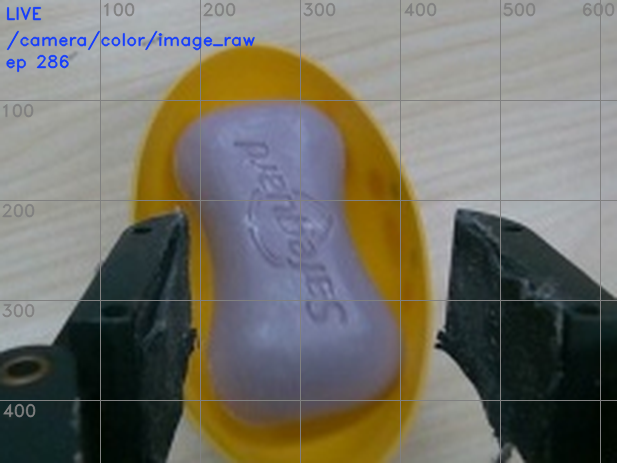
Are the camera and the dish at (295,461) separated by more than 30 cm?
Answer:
no
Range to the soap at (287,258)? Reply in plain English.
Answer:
The depth of the soap at (287,258) is 16.1 cm.
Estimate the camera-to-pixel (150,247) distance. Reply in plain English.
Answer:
The depth of pixel (150,247) is 8.8 cm.
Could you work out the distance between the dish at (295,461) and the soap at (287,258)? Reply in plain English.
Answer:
Between the dish at (295,461) and the soap at (287,258), the distance is 5.1 cm.
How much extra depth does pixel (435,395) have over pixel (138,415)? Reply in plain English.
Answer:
In this image, pixel (435,395) is behind pixel (138,415) by roughly 13.5 cm.
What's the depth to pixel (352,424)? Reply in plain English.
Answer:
In this image, the depth of pixel (352,424) is roughly 15.9 cm.
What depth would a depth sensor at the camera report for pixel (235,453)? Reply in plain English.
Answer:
The camera is separated from pixel (235,453) by 15.3 cm.
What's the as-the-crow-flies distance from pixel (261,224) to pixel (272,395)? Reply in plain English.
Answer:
In the real scene, pixel (261,224) and pixel (272,395) are separated by 4.4 cm, point to point.
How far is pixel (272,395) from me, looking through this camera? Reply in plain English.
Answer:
From where the picture was taken, pixel (272,395) is about 15.2 cm away.
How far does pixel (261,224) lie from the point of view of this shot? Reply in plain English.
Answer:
Measured from the camera, pixel (261,224) is 16.4 cm away.
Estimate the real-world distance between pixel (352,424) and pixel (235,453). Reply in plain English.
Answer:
Straight-line distance, pixel (352,424) to pixel (235,453): 3.0 cm.
